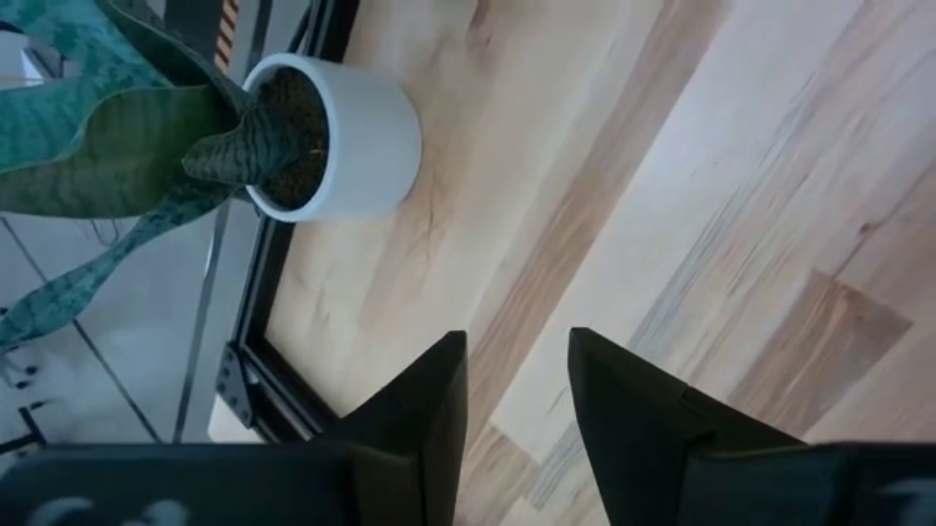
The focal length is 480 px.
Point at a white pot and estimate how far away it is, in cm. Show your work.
Location: (375, 136)
Edges: (331, 63), (336, 216)
Apparent size = √((336 - 331)² + (216 - 63)²) = 153 px
Physical size ≈ 9.0 cm
Distance = focal length × physical size / apparent size = 480 × 9.0 / 153 = 28.2 cm
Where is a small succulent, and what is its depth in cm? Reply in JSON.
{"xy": [141, 138], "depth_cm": 18.2}
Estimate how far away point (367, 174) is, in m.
0.285
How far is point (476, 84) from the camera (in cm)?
28.7
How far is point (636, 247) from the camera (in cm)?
24.9
